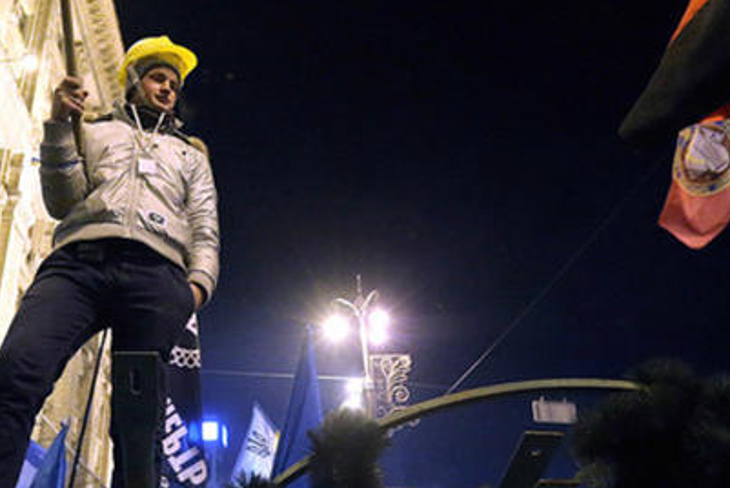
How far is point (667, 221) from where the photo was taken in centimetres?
1223

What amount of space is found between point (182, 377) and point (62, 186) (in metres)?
2.60

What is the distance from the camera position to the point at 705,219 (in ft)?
38.2

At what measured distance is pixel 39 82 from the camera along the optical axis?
2569 cm

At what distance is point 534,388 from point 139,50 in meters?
2.64

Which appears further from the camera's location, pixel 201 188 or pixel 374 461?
pixel 201 188

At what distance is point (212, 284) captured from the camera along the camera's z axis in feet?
12.3

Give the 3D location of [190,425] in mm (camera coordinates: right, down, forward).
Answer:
(-1731, 1735, 7684)

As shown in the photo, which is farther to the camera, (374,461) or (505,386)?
(505,386)

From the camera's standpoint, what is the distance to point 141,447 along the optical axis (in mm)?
2508

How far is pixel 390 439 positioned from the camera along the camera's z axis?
6.24 feet

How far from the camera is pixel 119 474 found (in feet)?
9.34

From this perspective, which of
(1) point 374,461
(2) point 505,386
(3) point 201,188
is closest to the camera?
(1) point 374,461

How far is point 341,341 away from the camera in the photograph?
20.7m

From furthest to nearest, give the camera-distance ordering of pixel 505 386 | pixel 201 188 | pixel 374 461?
pixel 201 188 > pixel 505 386 > pixel 374 461

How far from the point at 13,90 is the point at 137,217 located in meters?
21.6

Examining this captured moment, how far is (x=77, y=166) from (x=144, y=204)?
0.35m

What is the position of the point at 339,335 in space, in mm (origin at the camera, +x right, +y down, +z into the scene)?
(-769, 2241, 20244)

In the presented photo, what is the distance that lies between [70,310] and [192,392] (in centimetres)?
316

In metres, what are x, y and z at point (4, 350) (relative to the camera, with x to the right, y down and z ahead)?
(-1.36, 0.40, 2.84)

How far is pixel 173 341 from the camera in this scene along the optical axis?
341 centimetres

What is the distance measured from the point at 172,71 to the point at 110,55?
105 ft
